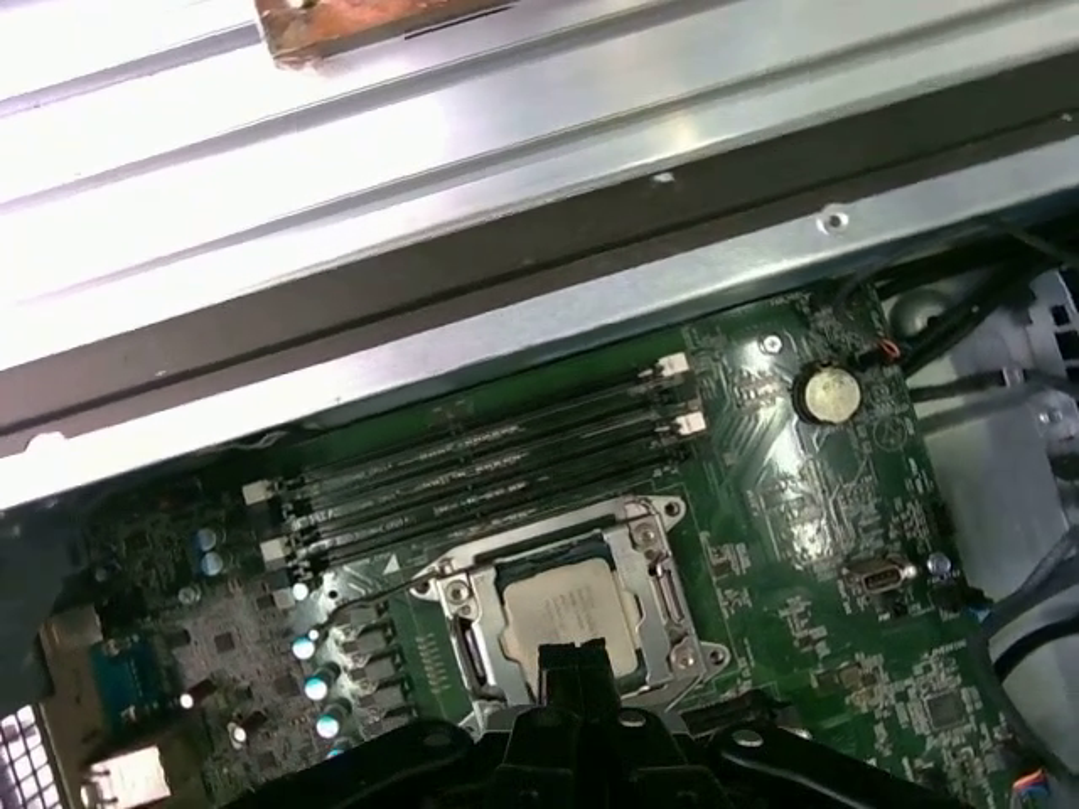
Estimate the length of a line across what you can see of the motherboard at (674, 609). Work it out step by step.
Real span ≈ 27.9 cm
Edge pixels: (199, 738), (951, 535)
Span in pixels = √((951 - 199)² + (738 - 535)²) = 779 px
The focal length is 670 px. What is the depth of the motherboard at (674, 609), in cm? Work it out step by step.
Distance = focal length · real span / span in pixels = 670 · 27.9 / 779 = 24.0 cm
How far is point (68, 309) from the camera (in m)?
0.267
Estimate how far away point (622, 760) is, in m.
0.101
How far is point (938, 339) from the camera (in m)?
0.252
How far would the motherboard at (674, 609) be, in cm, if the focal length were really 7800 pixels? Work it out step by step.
Distance = focal length · real span / span in pixels = 7800 · 27.9 / 779 = 279.4 cm
